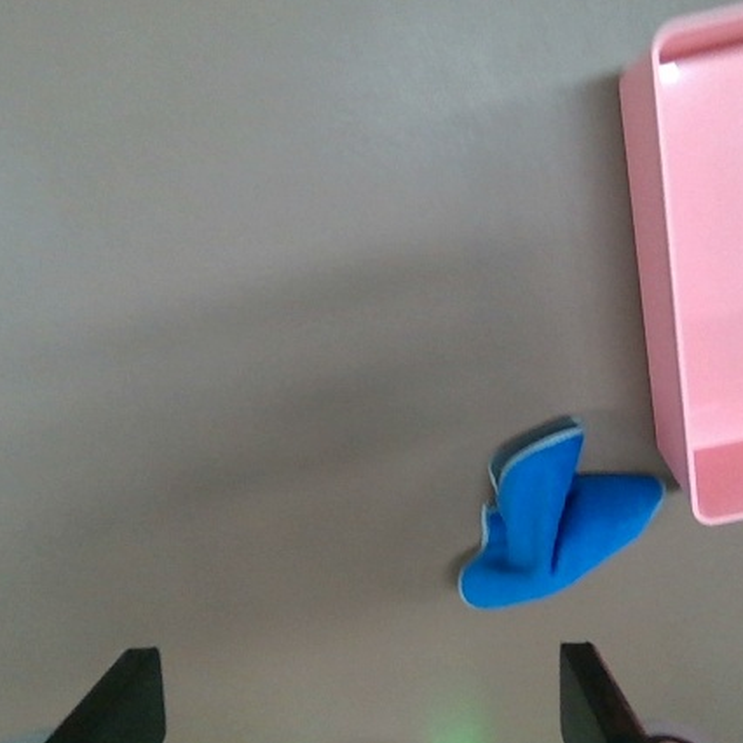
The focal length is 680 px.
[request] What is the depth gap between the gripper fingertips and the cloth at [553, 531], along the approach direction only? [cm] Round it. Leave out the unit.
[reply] 33
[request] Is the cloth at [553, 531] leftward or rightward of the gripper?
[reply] right
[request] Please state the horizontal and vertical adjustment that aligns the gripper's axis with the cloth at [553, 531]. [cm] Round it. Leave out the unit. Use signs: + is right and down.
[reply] 12, 7
